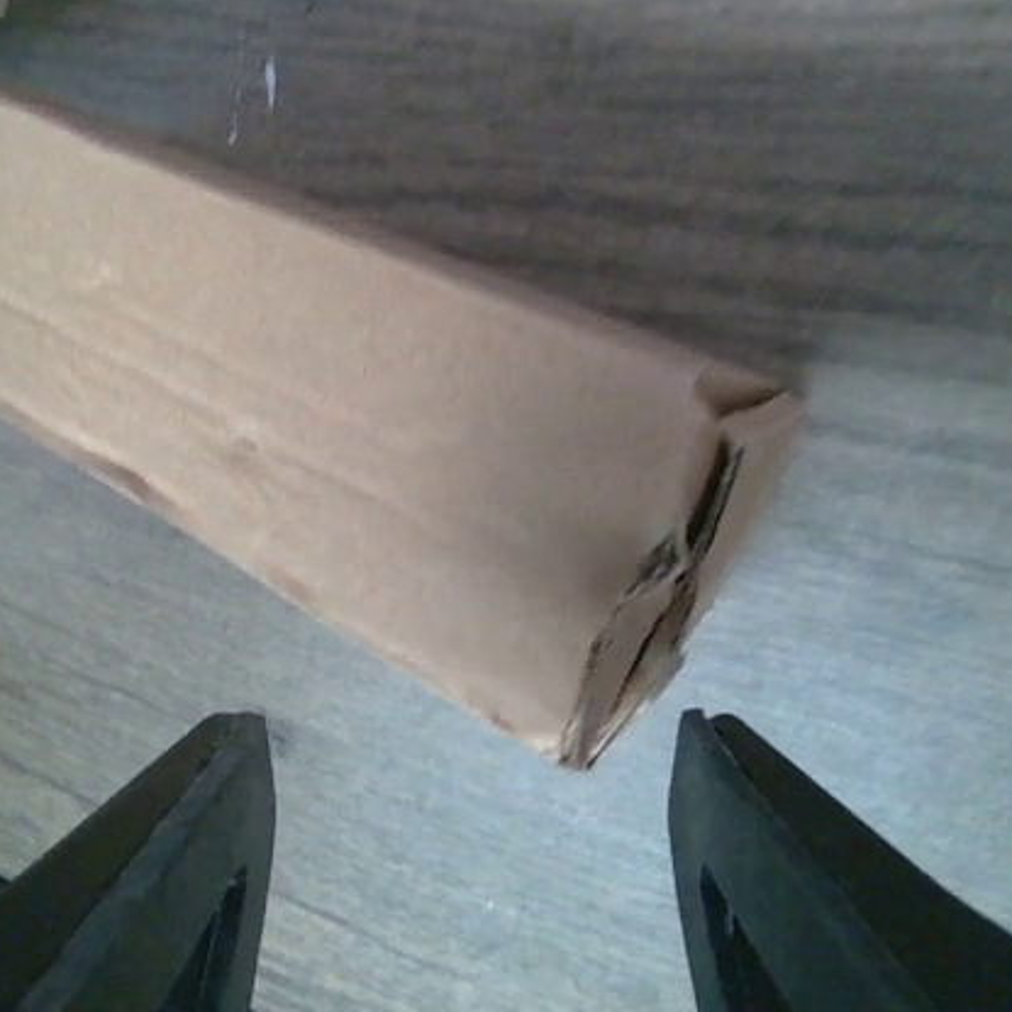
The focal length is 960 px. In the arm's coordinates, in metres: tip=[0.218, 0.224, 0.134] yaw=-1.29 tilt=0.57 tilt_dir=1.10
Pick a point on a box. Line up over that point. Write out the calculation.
Box: at (496, 481)
Where the gripper would land: (565, 687)
Error right in the picture ≈ -0.011 m
Error up in the picture ≈ 0.025 m
Picture right, in the arm's axes = (cos(yaw), sin(yaw)) = (cos(-1.29), sin(-1.29)) = (0.277, -0.961)
Picture up, in the arm's axes = (-sin(yaw), cos(yaw)) = (0.961, 0.277)
Move = error right × picture right + error up × picture up = -0.011 × (0.277, -0.961) + 0.025 × (0.961, 0.277) = (0.021, 0.017) m
New position = tip + move = (0.218, 0.224) + (0.021, 0.017) = (0.239, 0.241) m
Length of the move = √(0.021² + 0.017²) = 0.027 m
Already lined up (within 0.02 m)? 0.027 ≥ 0.02, so no
